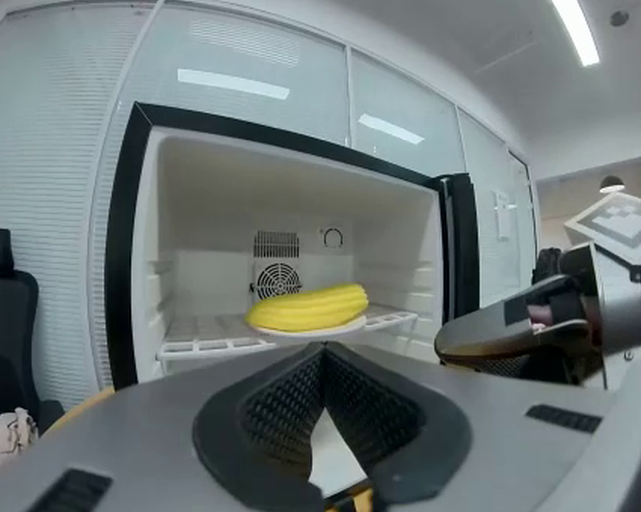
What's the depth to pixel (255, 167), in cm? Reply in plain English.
Measured from the camera, pixel (255, 167) is 21.6 cm away.
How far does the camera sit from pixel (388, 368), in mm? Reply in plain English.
The camera sees pixel (388, 368) at a depth of 83 mm.
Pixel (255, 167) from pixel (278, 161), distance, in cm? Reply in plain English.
The real-world distance between pixel (255, 167) and pixel (278, 161) is approximately 2.7 cm.
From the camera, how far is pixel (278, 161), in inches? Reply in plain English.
Pixel (278, 161) appears at a camera distance of 8.1 in.
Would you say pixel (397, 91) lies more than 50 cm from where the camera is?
yes
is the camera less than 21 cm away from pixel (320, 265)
no
